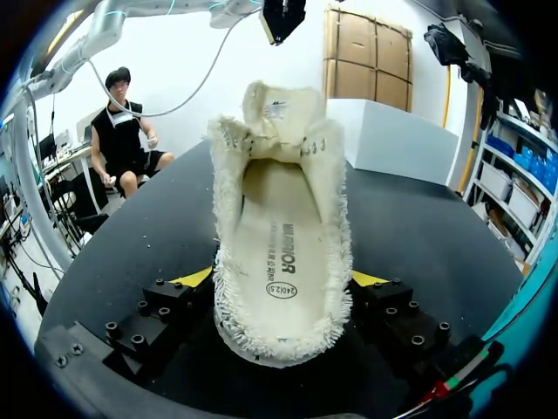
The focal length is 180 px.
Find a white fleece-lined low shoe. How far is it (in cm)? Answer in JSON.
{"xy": [283, 261], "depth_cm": 11.4}
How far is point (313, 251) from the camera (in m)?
0.120
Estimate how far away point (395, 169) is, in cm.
33.5
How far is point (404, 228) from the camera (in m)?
0.186
